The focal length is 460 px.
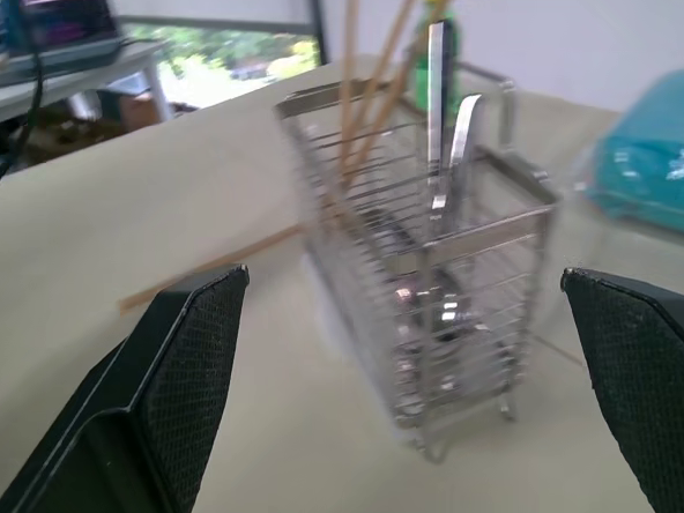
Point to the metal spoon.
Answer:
(441, 106)

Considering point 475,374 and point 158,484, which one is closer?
point 158,484

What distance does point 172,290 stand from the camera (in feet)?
0.259

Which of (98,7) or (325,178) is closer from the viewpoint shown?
(325,178)

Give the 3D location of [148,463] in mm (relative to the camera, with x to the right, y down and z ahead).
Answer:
(-26, 28, 60)

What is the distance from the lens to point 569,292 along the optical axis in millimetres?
102

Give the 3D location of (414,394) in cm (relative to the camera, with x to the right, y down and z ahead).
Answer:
(4.1, 7.8, 25.8)

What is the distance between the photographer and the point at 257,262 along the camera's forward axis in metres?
0.418

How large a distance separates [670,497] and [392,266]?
128 millimetres

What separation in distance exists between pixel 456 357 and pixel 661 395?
0.573 feet

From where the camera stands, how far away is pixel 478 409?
0.897 feet

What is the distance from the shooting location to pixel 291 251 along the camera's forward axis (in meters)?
0.427

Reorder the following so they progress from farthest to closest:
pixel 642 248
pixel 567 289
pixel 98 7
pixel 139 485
pixel 98 7 > pixel 642 248 > pixel 567 289 > pixel 139 485

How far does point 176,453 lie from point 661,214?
1.326ft

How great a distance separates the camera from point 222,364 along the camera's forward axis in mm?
85

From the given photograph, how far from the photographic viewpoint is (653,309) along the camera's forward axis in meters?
0.074

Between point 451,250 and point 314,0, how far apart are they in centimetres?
100.0

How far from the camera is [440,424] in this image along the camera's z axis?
267 mm
